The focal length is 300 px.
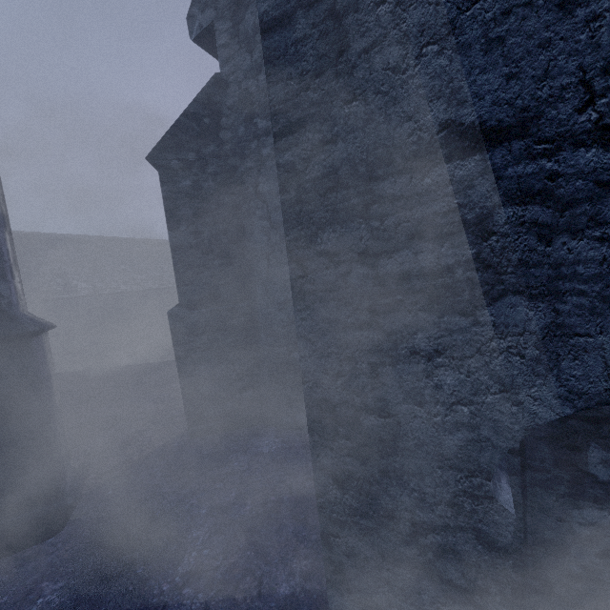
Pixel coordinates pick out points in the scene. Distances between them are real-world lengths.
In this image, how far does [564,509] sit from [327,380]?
1.87m

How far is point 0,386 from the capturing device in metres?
3.29

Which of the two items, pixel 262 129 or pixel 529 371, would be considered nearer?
pixel 529 371

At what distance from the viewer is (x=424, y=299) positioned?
1.61 meters

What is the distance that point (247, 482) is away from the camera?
406 centimetres

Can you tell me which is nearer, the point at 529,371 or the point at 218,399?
the point at 529,371

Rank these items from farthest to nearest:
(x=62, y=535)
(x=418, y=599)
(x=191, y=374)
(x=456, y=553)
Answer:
(x=191, y=374) > (x=62, y=535) > (x=418, y=599) > (x=456, y=553)

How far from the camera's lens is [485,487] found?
159 centimetres

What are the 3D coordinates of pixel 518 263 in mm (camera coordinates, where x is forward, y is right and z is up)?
(1396, 975, 190)

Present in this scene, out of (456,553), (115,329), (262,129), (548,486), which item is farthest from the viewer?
(115,329)

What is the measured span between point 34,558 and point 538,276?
16.9 feet

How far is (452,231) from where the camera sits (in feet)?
4.94

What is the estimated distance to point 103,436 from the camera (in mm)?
5863

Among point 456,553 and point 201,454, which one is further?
point 201,454

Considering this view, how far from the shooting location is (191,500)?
3830mm

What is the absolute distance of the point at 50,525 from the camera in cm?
343

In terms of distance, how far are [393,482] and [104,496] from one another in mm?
4214

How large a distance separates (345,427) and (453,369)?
764 mm

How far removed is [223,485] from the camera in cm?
405

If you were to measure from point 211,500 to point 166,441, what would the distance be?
2043 mm

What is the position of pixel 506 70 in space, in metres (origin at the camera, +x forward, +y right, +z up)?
(1.32, 0.87, 1.02)

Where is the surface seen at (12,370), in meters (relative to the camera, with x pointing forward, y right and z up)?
(3.33, -3.19, -0.71)

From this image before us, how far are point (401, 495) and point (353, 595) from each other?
93 centimetres
